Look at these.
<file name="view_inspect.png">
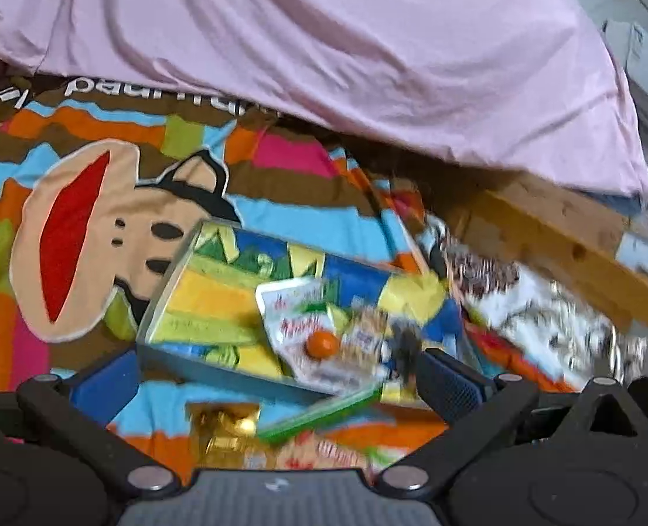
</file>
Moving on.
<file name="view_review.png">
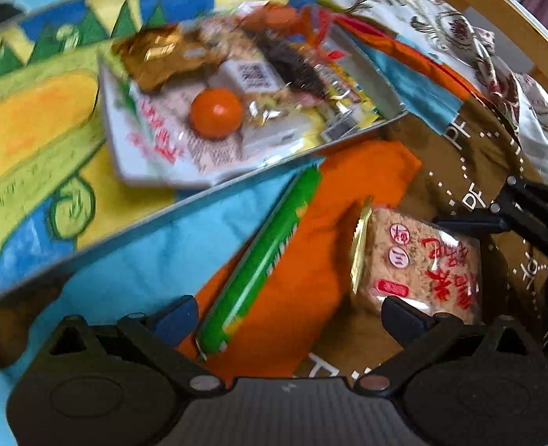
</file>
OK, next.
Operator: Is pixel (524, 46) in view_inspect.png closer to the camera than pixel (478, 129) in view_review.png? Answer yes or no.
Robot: No
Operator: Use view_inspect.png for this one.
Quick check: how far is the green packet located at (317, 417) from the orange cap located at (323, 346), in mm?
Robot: About 93 mm
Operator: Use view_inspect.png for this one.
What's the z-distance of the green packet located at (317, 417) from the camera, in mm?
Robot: About 340 mm
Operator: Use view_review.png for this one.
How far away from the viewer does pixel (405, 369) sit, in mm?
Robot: About 61 mm
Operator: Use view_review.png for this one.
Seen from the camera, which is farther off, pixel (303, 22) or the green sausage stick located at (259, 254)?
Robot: Pixel (303, 22)
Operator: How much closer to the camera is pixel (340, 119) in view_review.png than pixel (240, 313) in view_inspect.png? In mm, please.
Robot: 260 mm
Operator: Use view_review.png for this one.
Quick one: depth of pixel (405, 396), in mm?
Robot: About 50 mm
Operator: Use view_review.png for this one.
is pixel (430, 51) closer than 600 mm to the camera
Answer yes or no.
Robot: Yes
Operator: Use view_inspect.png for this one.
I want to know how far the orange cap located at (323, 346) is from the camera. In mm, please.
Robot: About 422 mm
